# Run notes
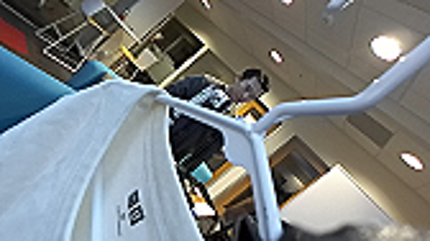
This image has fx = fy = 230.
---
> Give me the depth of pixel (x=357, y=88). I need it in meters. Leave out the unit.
2.84
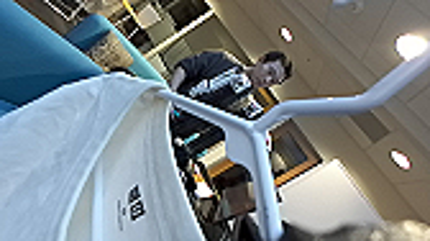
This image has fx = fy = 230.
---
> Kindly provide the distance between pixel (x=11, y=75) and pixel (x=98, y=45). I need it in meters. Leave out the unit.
0.93
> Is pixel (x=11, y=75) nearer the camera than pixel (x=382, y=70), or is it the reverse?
pixel (x=11, y=75)
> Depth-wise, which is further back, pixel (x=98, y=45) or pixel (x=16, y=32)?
pixel (x=98, y=45)
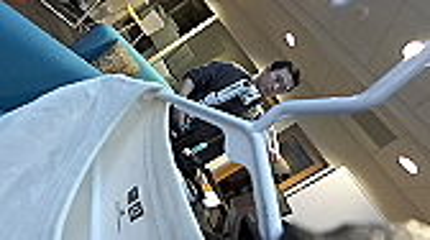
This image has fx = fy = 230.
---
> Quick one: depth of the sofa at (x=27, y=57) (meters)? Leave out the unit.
0.79
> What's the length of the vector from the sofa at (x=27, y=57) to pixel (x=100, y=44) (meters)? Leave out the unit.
0.93
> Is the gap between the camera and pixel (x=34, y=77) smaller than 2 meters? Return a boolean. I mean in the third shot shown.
True
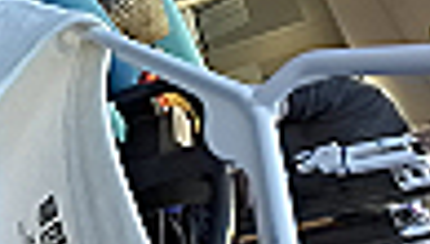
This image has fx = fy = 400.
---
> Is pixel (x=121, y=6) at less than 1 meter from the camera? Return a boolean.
False
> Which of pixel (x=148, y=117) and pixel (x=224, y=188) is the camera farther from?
pixel (x=148, y=117)
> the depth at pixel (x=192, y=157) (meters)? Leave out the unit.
0.65
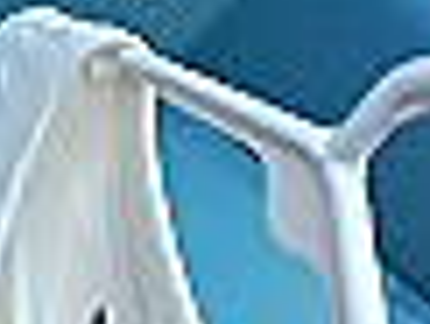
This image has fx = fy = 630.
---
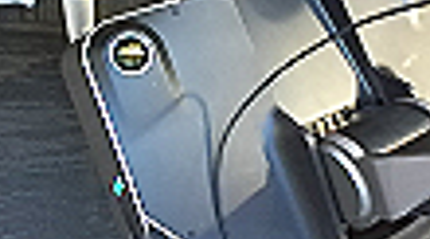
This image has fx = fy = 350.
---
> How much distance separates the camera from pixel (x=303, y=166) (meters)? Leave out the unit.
0.46
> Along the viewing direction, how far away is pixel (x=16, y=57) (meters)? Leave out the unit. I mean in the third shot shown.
0.78
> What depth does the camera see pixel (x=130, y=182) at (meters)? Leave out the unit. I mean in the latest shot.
0.40
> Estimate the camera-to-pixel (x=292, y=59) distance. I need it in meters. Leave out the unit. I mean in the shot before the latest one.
0.78
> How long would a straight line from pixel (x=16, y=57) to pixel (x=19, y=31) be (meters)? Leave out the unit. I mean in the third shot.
0.09
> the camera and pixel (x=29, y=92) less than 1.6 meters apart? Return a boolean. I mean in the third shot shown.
True
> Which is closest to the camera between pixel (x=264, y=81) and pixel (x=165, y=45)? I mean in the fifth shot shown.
pixel (x=165, y=45)
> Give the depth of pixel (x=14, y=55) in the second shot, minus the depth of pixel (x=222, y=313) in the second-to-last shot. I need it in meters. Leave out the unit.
0.11
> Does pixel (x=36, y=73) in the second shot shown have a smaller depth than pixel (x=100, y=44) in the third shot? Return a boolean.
True
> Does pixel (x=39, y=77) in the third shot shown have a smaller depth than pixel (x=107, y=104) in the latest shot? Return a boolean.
False
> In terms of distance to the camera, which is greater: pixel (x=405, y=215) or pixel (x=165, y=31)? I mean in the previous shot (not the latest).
pixel (x=405, y=215)
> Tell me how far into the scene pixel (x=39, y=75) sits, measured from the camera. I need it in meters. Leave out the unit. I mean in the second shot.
0.87
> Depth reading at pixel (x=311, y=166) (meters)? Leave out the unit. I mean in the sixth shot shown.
0.45
